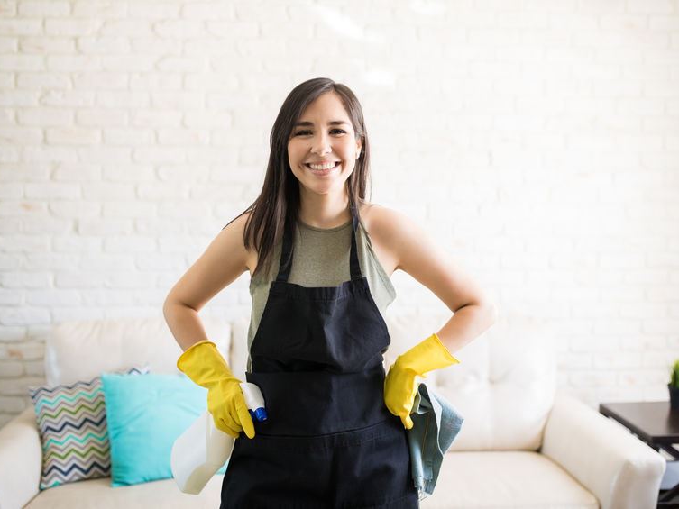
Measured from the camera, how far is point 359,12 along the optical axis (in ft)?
9.41

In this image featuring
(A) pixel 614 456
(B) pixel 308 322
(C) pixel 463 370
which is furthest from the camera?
(C) pixel 463 370

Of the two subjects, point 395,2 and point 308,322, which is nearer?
point 308,322

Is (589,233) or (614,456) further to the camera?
(589,233)

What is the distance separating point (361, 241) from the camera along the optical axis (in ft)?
4.97

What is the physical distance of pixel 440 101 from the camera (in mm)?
2920

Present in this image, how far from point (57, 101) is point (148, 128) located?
1.24 feet

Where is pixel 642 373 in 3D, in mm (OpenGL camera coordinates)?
(1351, -531, -3060)

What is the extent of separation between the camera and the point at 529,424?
8.67ft

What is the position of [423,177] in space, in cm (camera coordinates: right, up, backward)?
(36, 33, -294)

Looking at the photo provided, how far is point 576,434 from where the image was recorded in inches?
95.9

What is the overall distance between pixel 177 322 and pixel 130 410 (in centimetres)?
87

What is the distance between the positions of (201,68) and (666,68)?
2.00 meters

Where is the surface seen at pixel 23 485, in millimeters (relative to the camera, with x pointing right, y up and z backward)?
(-1000, -732, -2184)

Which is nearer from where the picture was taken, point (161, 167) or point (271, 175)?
point (271, 175)

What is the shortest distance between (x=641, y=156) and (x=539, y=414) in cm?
124

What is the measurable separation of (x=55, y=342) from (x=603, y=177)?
2.36 m

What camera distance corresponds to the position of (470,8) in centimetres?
290

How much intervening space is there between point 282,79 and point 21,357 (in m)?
1.58

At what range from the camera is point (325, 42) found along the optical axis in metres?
2.86

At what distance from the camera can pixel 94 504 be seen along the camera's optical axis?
216 cm

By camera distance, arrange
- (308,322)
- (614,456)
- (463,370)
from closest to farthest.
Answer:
1. (308,322)
2. (614,456)
3. (463,370)

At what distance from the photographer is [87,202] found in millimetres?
2843
